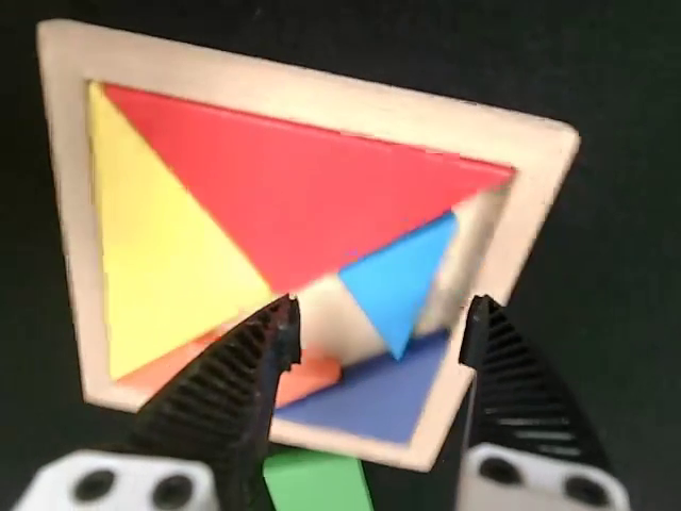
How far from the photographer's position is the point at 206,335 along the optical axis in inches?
5.87

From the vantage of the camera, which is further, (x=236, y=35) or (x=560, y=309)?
(x=560, y=309)

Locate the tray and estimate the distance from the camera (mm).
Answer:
(310,96), 112 mm

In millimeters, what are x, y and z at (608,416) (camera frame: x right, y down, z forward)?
(92, 57, 164)

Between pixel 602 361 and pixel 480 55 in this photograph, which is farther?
pixel 602 361

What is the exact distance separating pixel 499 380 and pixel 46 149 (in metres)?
0.122

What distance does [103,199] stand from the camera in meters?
0.127

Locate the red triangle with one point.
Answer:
[310,192]

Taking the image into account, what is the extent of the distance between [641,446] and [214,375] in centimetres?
15.7

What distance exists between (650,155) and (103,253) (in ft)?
0.475

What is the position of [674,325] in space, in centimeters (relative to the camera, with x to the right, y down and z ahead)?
(10.1, 2.3, 14.4)

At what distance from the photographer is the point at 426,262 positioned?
0.439 ft

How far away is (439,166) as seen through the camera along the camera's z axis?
4.66 inches

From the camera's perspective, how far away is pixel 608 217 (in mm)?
128

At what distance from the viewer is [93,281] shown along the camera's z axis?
14.0 centimetres

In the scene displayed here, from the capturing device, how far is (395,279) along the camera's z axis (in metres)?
0.137

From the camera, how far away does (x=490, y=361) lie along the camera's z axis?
4.10 inches

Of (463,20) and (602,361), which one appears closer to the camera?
(463,20)

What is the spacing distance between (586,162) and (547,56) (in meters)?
0.029
